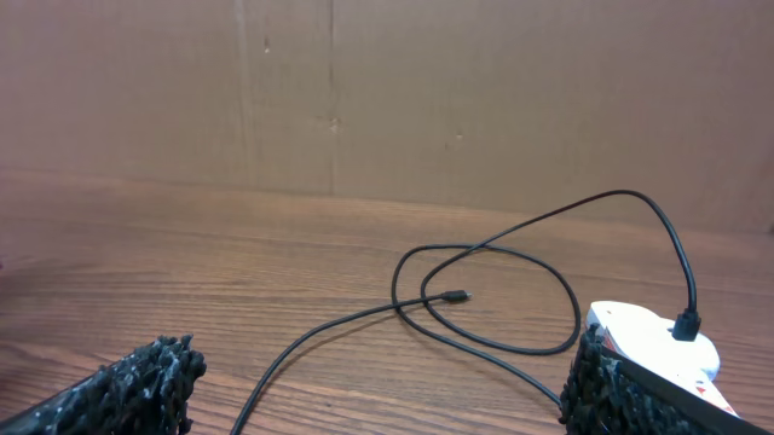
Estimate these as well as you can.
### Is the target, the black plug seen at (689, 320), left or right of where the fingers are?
right

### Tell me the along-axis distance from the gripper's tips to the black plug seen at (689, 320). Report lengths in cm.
14.8

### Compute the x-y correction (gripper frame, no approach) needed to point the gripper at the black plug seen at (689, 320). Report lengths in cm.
right by 21.5, then down by 11.0

